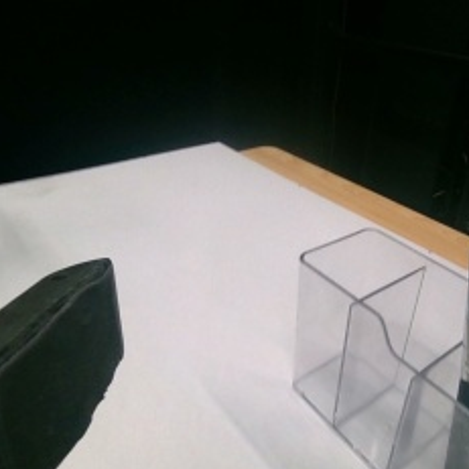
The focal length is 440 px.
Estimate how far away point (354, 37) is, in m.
1.34
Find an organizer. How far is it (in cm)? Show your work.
Location: (382, 299)
Endpoints: (357, 452), (459, 272)
Size in pixels = sqrt((459 - 357)^2 + (452 - 272)^2) = 207 px
Real size ≈ 11.7 cm
Depth = focal length * real size / size in pixels = 440 * 11.7 / 207 = 24.9 cm
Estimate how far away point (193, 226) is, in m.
0.47
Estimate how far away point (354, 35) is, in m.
1.35
